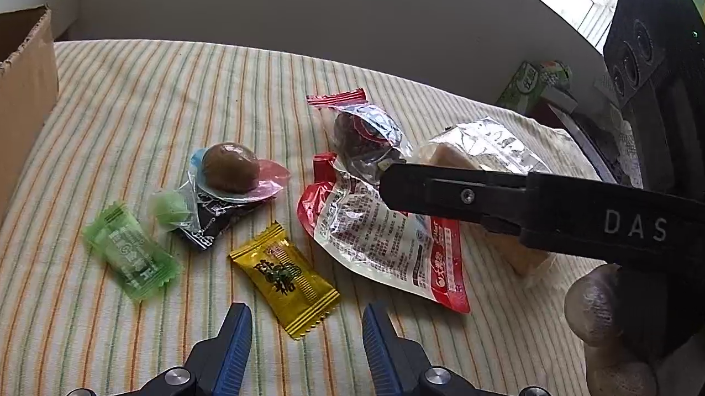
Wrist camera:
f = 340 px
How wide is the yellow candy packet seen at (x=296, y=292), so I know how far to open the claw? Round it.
2 centimeters wide.

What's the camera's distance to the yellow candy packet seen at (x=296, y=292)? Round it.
Its depth is about 14 centimeters.

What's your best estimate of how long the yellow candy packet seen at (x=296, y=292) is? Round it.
I make the yellow candy packet seen at (x=296, y=292) about 5 centimeters.

